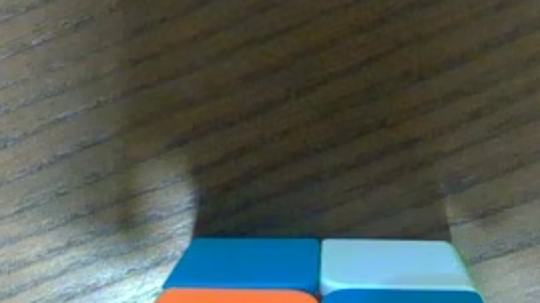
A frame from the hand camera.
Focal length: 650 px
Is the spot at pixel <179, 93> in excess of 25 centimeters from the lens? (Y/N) N
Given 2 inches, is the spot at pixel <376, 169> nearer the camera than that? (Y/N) N
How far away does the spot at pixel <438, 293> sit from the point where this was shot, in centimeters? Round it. 9 centimeters
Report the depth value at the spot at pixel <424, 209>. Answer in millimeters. 121 millimeters
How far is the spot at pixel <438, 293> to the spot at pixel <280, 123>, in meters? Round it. 0.04 meters
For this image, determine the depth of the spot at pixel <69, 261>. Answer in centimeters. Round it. 13 centimeters
